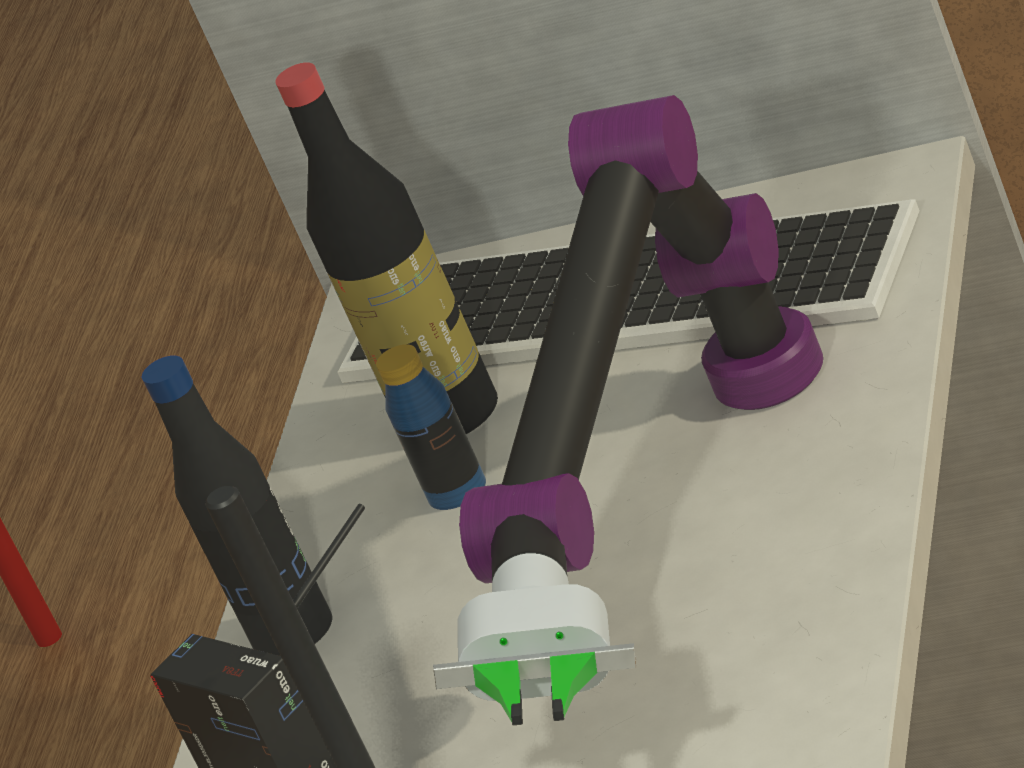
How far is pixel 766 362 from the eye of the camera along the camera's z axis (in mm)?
2907

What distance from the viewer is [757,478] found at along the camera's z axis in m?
2.86

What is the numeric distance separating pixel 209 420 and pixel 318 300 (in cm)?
188.0

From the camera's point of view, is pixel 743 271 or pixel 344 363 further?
pixel 344 363

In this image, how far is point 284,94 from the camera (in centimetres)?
291.1

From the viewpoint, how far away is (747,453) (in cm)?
288.9

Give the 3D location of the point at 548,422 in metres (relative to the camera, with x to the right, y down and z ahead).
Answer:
(0.023, 0.025, 2.687)

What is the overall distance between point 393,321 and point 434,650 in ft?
0.89

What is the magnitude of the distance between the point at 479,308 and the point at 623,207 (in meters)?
0.42

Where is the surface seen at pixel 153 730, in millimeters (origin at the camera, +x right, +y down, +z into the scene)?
(-352, 340, 4120)

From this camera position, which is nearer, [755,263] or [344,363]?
[755,263]

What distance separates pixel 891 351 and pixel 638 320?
211 millimetres

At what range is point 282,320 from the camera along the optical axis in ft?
15.36

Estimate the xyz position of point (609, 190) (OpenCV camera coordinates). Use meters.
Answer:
(0.064, -0.126, 2.740)

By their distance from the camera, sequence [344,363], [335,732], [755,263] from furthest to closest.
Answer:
[344,363], [755,263], [335,732]

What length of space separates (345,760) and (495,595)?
0.14 metres

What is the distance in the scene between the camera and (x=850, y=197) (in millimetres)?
3112

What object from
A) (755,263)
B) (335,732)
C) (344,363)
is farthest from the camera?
(344,363)

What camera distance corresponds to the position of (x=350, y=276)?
296.5 cm

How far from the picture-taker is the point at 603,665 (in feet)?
8.32

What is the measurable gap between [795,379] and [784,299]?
0.332 ft

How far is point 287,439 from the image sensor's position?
3121 millimetres
